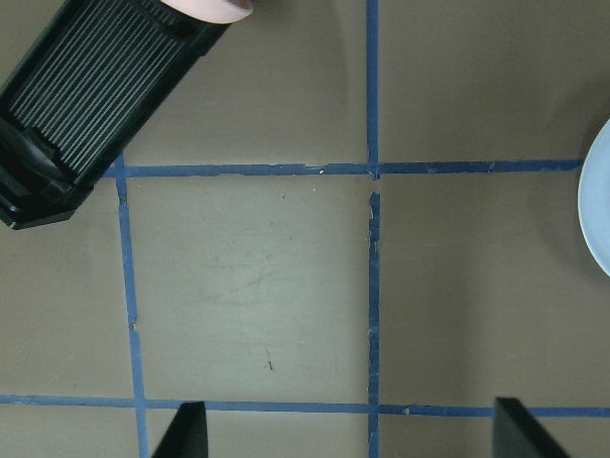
1. Quick one: gripper-relative move to the plate at pixel (603,191), all three components? Tell me briefly.
I'd say 9.7 inches right, 3.0 inches up and 10.5 inches forward.
